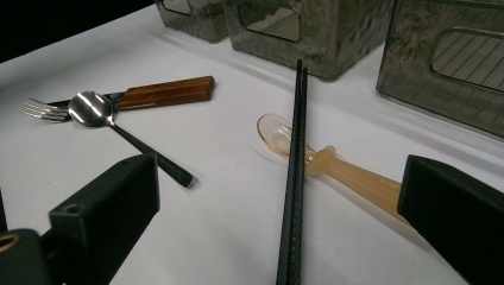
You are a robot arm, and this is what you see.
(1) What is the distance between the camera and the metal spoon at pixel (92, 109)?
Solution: About 254mm.
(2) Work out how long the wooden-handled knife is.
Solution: About 110mm.
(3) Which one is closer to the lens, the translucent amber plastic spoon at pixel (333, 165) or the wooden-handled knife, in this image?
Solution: The translucent amber plastic spoon.
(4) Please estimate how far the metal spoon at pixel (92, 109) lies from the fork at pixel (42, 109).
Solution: About 73mm.
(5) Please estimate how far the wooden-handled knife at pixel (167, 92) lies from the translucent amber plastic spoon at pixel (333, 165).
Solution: About 181mm.
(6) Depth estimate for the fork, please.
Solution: About 278mm.
